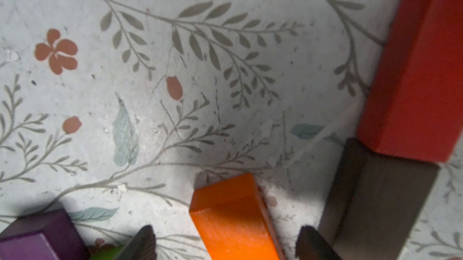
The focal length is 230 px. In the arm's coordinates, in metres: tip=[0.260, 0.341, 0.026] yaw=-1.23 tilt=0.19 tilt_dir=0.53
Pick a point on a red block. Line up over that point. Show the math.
Red block: pixel (440, 60)
Spot straight below the gripper: (232, 231)
Error right in the image ≈ 0.067 m
Error up in the image ≈ 0.069 m
Image right, in the arm's axes = (cos(yaw), sin(yaw)) = (cos(-1.23), sin(-1.23)) = (0.334, -0.942)
Image up, in the arm's axes = (-sin(yaw), cos(yaw)) = (0.942, 0.334)
Move = error right · image right + error up · image up = 0.067 · (0.334, -0.942) + 0.069 · (0.942, 0.334) = (0.087, -0.040) m
Goal = tip + move = (0.260, 0.341) + (0.087, -0.040) = (0.347, 0.301) m
Length of the move = √(0.087² + (-0.040)²) = 0.096 m
Lined up before moving (within 0.02 m)? 0.096 ≥ 0.02, so no
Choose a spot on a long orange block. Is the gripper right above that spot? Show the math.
Long orange block: pixel (242, 247)
Spot straight below the gripper: (232, 231)
Error right in the image ≈ 0.005 m
Error up in the image ≈ -0.008 m
Image right, in the arm's axes = (cos(yaw), sin(yaw)) = (cos(-1.23), sin(-1.23)) = (0.334, -0.942)
Image up, in the arm's axes = (-sin(yaw), cos(yaw)) = (0.942, 0.334)
Move = error right · image right + error up · image up = 0.005 · (0.334, -0.942) + (-0.008) · (0.942, 0.334) = (-0.006, -0.007) m
Goal = tip + move = (0.260, 0.341) + (-0.006, -0.007) = (0.254, 0.334) m
Length of the move = √((-0.006)² + (-0.007)²) = 0.009 m
Lined up (within 0.02 m)? 0.009 < 0.02, so yes
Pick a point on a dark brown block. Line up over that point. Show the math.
Dark brown block: pixel (376, 211)
Spot straight below the gripper: (232, 231)
Error right in the image ≈ 0.057 m
Error up in the image ≈ 0.013 m
Image right, in the arm's axes = (cos(yaw), sin(yaw)) = (cos(-1.23), sin(-1.23)) = (0.334, -0.942)
Image up, in the arm's axes = (-sin(yaw), cos(yaw)) = (0.942, 0.334)
Move = error right · image right + error up · image up = 0.057 · (0.334, -0.942) + 0.013 · (0.942, 0.334) = (0.031, -0.049) m
Goal = tip + move = (0.260, 0.341) + (0.031, -0.049) = (0.291, 0.292) m
Length of the move = √(0.031² + (-0.049)²) = 0.058 m
Lined up before moving (within 0.02 m)? 0.058 ≥ 0.02, so no
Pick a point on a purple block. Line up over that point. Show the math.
Purple block: pixel (39, 258)
Spot straight below the gripper: (232, 231)
Error right in the image ≈ -0.088 m
Error up in the image ≈ -0.018 m
Image right, in the arm's axes = (cos(yaw), sin(yaw)) = (cos(-1.23), sin(-1.23)) = (0.334, -0.942)
Image up, in the arm's axes = (-sin(yaw), cos(yaw)) = (0.942, 0.334)
Move = error right · image right + error up · image up = -0.088 · (0.334, -0.942) + (-0.018) · (0.942, 0.334) = (-0.046, 0.077) m
Goal = tip + move = (0.260, 0.341) + (-0.046, 0.077) = (0.214, 0.418) m
Length of the move = √((-0.046)² + 0.077²) = 0.090 m
Lined up before moving (within 0.02 m)? 0.090 ≥ 0.02, so no
